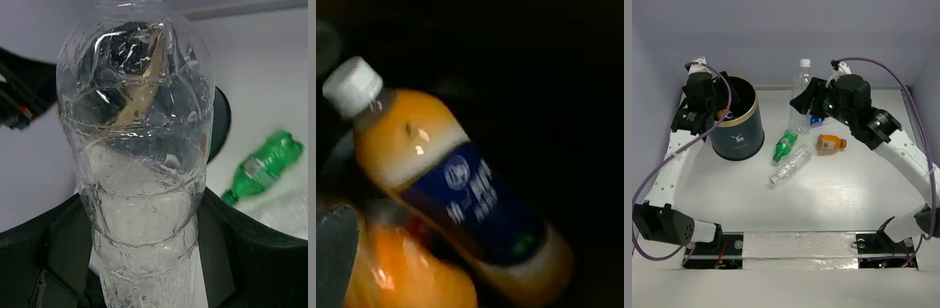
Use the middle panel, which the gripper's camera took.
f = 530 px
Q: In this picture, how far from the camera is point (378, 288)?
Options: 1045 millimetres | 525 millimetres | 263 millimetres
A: 263 millimetres
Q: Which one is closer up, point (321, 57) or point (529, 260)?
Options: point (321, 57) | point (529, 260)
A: point (321, 57)
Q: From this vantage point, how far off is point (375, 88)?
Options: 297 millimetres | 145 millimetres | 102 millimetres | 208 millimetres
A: 297 millimetres
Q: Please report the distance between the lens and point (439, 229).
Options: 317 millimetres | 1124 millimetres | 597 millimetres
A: 317 millimetres
